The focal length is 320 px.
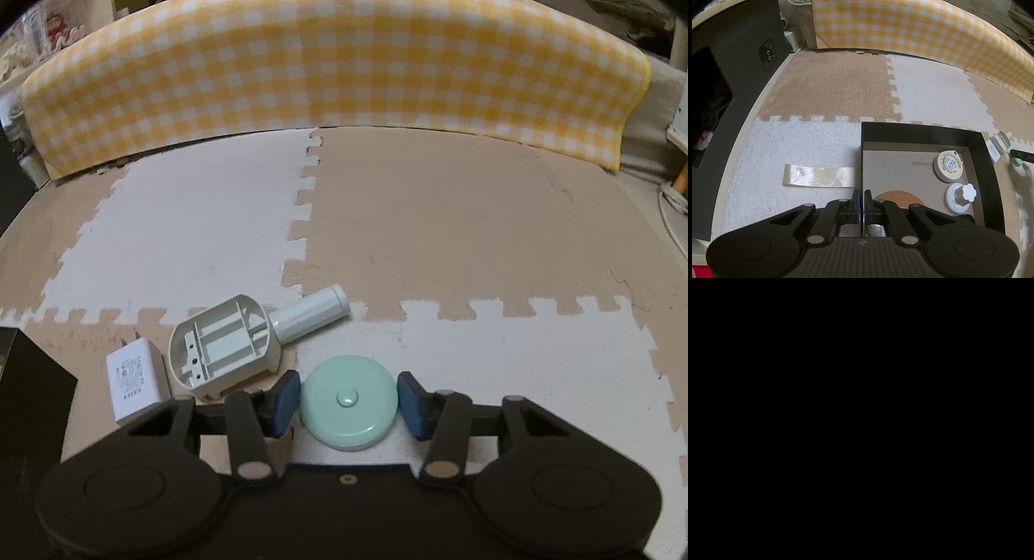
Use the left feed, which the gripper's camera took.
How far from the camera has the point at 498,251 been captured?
23.6 centimetres

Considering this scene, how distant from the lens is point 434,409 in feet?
0.334

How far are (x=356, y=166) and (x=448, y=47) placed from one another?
0.614 ft

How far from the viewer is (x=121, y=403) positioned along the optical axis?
140mm

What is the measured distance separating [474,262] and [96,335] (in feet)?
0.990

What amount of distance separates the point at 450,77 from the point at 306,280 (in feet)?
1.009

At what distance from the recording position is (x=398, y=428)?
0.516 feet

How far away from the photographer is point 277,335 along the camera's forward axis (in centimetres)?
17.5

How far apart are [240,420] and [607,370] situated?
8.96 inches

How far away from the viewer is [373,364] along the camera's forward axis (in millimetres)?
166

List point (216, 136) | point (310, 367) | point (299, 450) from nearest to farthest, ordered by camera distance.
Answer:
point (299, 450), point (310, 367), point (216, 136)

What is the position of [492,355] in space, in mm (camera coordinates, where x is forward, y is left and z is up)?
(181, -86, -34)

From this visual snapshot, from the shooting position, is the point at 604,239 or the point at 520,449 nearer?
the point at 520,449

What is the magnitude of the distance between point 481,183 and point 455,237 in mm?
102

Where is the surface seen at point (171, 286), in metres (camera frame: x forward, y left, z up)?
(0.222, 0.140, 0.010)

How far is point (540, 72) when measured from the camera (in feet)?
0.901

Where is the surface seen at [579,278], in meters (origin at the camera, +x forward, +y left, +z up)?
(0.219, -0.191, 0.017)

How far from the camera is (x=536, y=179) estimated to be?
0.312m

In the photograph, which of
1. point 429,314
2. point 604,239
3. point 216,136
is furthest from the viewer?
point 216,136

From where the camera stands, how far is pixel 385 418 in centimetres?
14.8

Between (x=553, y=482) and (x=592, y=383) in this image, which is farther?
(x=592, y=383)

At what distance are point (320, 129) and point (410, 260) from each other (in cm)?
25.9

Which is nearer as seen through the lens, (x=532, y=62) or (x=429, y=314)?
(x=429, y=314)
